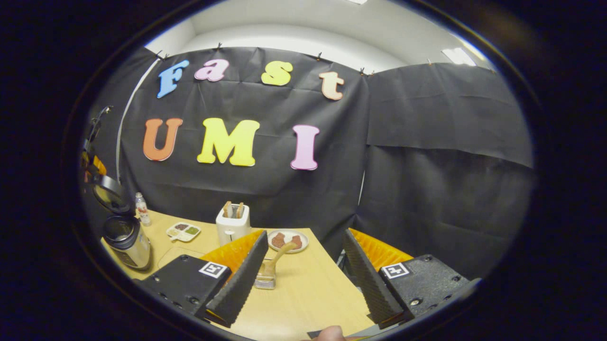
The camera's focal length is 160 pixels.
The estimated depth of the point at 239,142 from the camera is 0.83 m.
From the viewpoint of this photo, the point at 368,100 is 1.07 m away.
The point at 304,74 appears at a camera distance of 0.90 m.
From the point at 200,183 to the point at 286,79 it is 0.94 m.
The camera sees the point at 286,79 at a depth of 0.86 m.
